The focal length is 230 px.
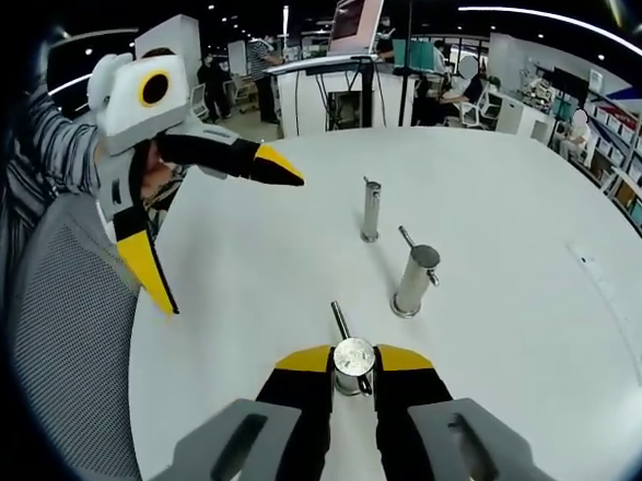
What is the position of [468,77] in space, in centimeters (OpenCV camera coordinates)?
(147.0, -171.9, 156.3)

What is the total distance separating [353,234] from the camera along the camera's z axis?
0.242 m

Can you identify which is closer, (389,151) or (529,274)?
(529,274)

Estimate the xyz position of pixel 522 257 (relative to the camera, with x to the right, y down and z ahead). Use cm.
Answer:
(23.5, 1.9, 19.5)

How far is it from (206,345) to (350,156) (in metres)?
0.347

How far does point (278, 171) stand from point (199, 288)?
0.138 metres

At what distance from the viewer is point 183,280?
0.705 feet

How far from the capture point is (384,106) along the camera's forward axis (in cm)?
169.5

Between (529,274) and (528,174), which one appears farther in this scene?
(528,174)

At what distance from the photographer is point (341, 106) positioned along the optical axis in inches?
86.74

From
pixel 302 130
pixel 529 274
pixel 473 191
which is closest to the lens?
pixel 529 274

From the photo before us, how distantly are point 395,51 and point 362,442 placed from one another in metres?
1.971

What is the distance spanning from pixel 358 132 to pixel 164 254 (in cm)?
43.5

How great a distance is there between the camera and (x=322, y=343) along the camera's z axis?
0.534ft

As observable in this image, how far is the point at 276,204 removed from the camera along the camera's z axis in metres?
0.291

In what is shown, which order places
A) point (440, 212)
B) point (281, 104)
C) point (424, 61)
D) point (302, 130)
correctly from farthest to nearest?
point (302, 130) → point (281, 104) → point (424, 61) → point (440, 212)

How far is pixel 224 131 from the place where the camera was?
17.4 cm

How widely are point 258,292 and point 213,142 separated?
13.5 cm

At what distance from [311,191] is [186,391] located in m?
0.272

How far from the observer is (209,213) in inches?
11.55

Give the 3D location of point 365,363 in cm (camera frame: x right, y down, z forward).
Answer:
(2.1, 6.0, 10.0)

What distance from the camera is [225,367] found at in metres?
0.150

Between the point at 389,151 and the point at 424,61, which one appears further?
the point at 424,61
